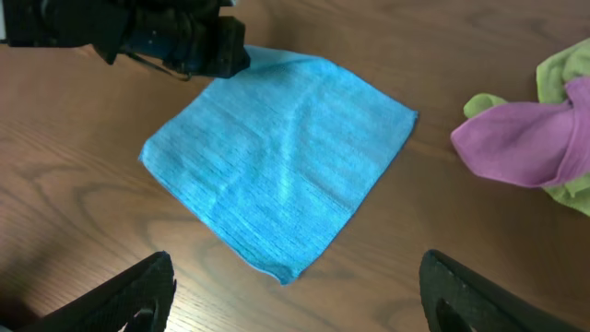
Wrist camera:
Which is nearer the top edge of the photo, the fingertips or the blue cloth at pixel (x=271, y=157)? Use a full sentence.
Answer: The blue cloth at pixel (x=271, y=157) is closer to the top edge than the fingertips.
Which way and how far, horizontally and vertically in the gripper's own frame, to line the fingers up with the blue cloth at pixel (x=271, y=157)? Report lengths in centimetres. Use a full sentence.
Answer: The in-plane displacement from the gripper axis to the blue cloth at pixel (x=271, y=157) amounts to 3 centimetres left and 9 centimetres down.
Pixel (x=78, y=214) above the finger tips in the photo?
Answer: Yes.
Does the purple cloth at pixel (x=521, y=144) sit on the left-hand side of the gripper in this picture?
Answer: No
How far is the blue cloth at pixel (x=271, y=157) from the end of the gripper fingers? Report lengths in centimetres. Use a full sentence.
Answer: Right now, the blue cloth at pixel (x=271, y=157) is 33 centimetres from the gripper tips.
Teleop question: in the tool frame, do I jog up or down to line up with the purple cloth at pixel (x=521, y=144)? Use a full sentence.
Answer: For pointing at the purple cloth at pixel (x=521, y=144), the required vertical shift in the gripper's own frame is down.
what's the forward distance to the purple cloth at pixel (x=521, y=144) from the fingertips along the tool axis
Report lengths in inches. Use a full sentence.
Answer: For the fingertips to be even with the purple cloth at pixel (x=521, y=144), the arm must advance 10 inches.
